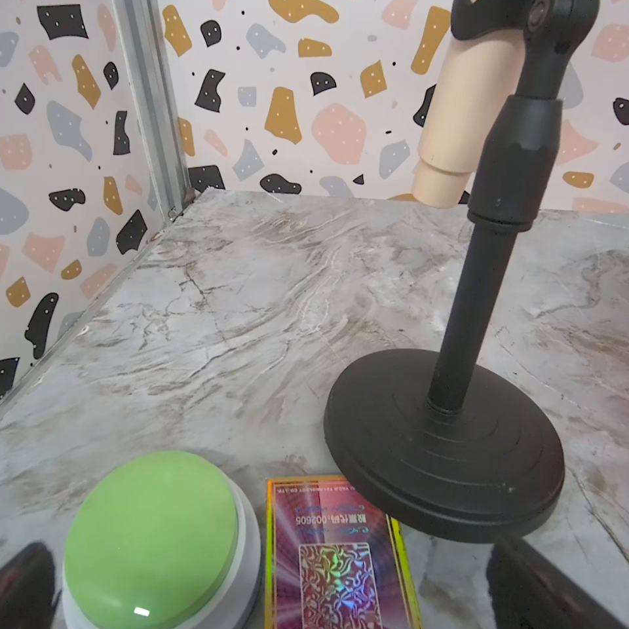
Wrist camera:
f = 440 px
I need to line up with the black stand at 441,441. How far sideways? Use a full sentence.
To be in line with the black stand at 441,441, the fingertips should slide 3.2 inches to the right.
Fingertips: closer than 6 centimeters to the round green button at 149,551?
no
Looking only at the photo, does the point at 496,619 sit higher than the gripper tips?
No.
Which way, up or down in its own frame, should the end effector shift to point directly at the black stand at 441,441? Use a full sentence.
For pointing at the black stand at 441,441, the required vertical shift in the gripper's own frame is down.
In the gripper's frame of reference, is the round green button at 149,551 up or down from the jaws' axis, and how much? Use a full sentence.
The up/down offset of the round green button at 149,551 from the tool axis, in gripper coordinates, is 2.6 inches down.
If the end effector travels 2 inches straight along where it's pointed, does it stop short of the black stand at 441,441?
yes
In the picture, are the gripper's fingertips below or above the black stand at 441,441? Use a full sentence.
The gripper's fingertips appear below the black stand at 441,441 in the picture.
